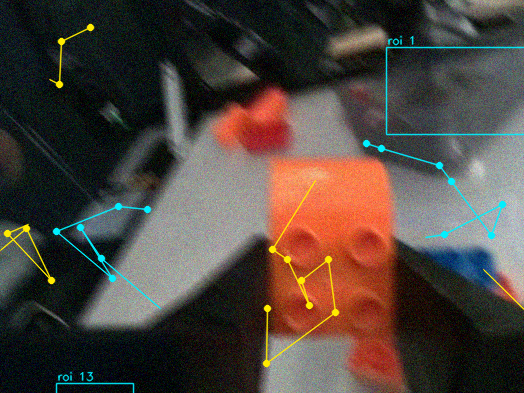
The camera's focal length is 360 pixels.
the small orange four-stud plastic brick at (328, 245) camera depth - 9.1 cm
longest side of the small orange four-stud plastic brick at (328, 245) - 4.9 cm
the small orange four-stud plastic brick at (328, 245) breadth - 3.2 cm
